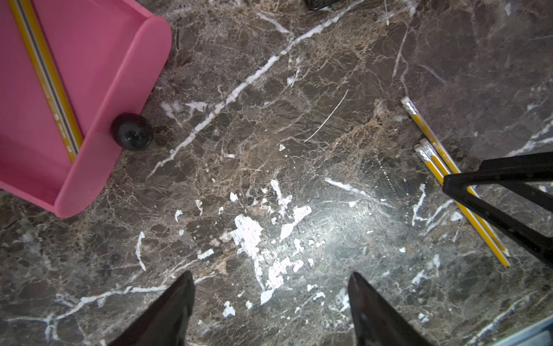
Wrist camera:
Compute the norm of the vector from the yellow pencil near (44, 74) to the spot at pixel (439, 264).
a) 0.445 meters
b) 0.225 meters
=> a
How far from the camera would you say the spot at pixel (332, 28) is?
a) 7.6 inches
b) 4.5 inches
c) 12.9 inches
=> a
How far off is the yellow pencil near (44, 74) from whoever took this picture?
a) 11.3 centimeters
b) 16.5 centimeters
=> b
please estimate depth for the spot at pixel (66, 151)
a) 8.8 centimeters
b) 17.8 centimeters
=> b
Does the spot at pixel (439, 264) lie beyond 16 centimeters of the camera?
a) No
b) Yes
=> b
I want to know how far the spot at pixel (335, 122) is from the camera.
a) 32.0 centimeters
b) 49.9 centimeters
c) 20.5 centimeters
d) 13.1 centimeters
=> c
